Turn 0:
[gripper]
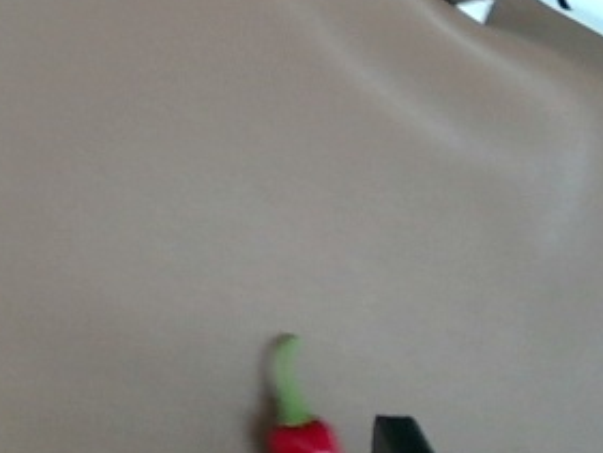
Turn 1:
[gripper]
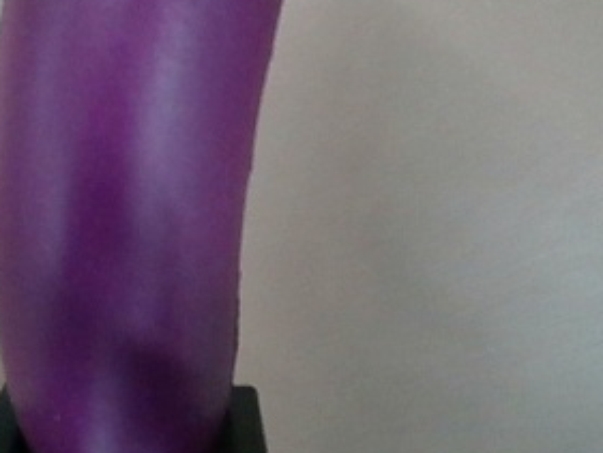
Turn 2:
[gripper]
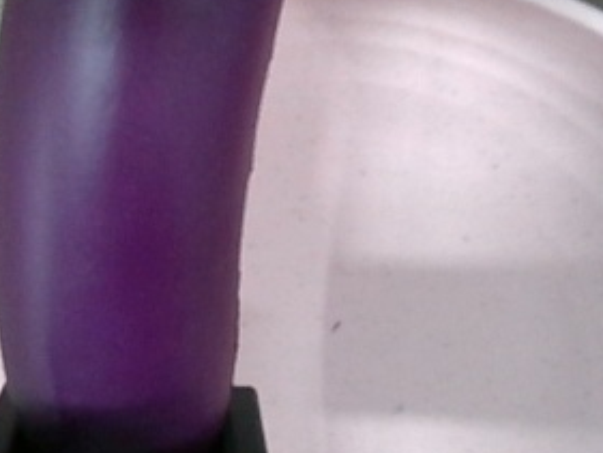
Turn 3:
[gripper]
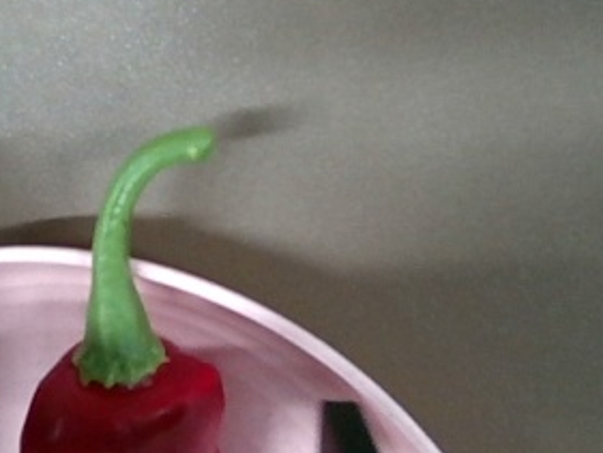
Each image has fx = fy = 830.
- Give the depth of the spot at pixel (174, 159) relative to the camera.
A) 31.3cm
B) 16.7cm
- B
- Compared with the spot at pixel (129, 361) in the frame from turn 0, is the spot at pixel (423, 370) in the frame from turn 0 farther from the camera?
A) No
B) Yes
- B
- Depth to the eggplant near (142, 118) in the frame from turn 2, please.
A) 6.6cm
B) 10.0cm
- B
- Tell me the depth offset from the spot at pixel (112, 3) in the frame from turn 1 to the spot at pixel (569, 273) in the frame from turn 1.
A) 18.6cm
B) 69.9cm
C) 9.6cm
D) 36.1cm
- A
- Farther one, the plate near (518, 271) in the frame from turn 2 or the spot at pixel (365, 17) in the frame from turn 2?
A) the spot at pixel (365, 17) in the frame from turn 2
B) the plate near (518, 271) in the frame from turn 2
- B
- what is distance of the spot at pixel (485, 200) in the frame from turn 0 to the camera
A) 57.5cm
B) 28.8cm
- A
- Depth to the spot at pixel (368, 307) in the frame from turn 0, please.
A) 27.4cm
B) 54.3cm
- B
